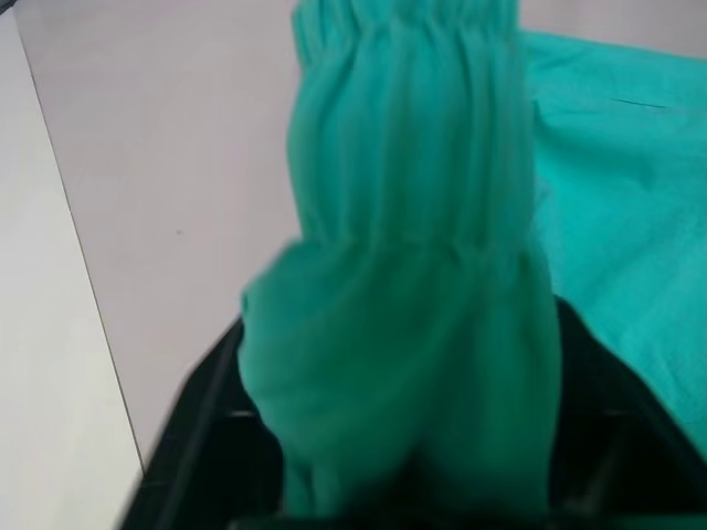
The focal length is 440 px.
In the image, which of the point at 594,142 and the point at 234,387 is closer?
the point at 234,387

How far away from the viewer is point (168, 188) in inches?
11.37

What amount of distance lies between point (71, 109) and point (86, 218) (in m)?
0.122

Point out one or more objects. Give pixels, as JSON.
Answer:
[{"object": "fabric", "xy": [409, 221]}]

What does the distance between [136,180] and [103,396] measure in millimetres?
147

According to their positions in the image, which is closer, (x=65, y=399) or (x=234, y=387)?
(x=234, y=387)

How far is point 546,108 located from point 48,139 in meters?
0.383

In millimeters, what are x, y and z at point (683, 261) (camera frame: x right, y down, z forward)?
(131, -3, 168)

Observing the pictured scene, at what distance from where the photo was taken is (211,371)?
6.8 centimetres

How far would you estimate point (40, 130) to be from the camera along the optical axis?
37.1 cm

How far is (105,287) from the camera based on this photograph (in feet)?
0.917

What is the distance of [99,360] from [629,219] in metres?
0.289

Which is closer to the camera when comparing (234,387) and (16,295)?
(234,387)

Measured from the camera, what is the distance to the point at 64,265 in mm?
302

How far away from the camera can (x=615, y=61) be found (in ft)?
0.635

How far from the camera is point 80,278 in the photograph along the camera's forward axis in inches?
11.48

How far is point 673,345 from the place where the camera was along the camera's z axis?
16.1 centimetres

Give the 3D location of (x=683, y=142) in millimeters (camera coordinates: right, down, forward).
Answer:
(139, -53, 178)
